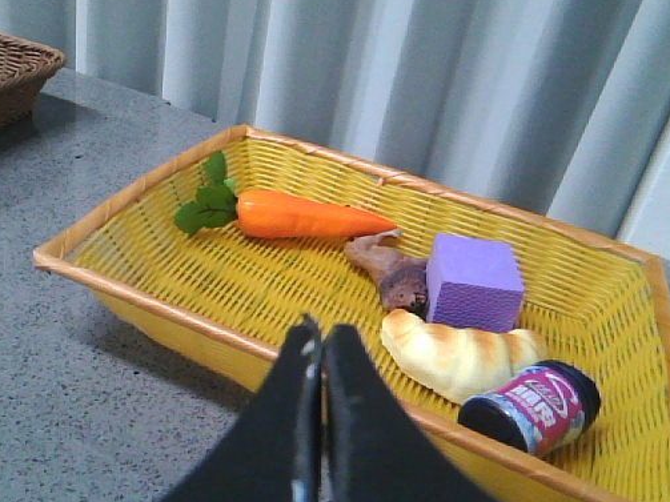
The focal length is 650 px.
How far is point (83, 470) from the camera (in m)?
0.35
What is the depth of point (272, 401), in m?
0.09
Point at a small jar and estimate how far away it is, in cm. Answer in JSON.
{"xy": [538, 413], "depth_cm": 36.6}
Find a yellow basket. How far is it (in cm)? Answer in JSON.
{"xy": [219, 296], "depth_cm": 48.8}
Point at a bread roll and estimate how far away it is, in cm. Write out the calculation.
Position in the image: (461, 362)
Edge pixels: (387, 349), (519, 370)
Apparent size = √((519 - 387)² + (370 - 349)²) = 134 px
Physical size ≈ 8.8 cm
Depth = focal length · physical size / apparent size = 650 · 8.8 / 134 = 42.7 cm
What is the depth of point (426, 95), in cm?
74.5
